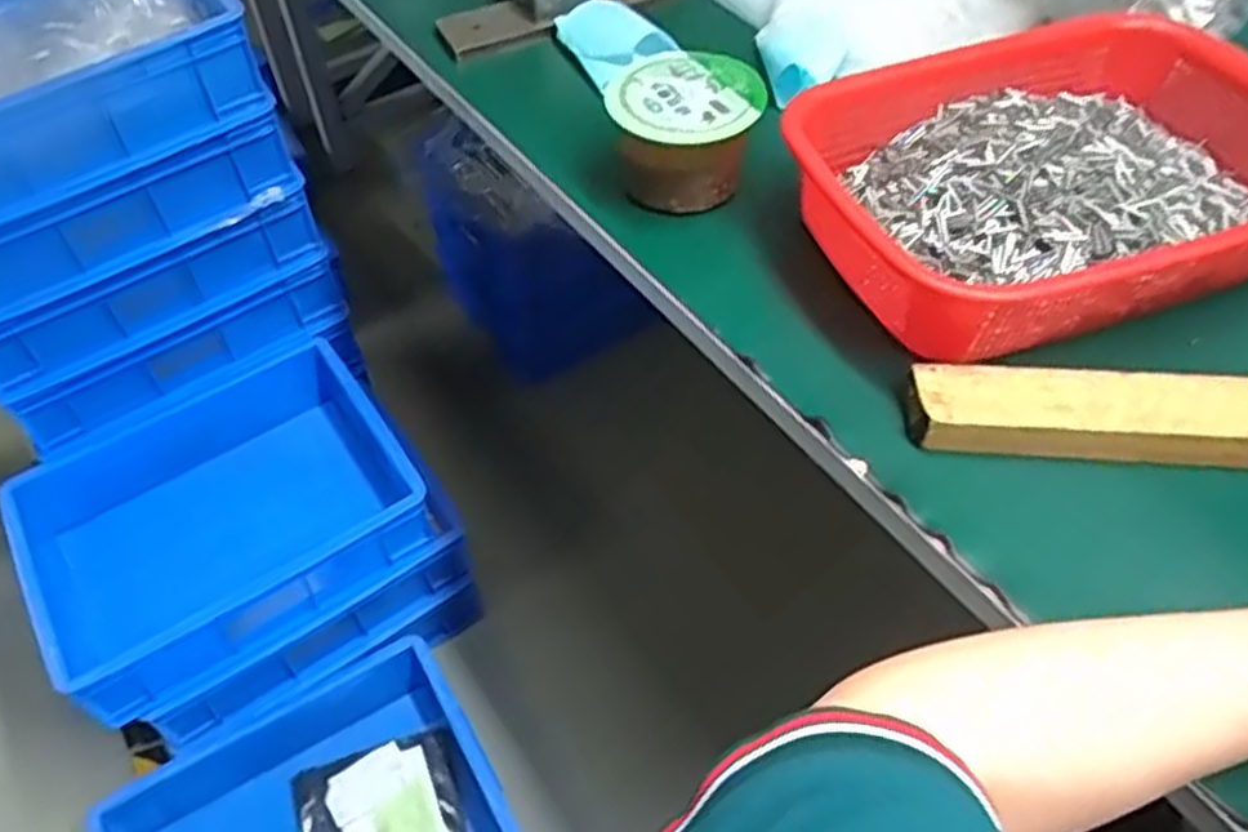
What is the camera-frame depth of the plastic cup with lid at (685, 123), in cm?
63.2
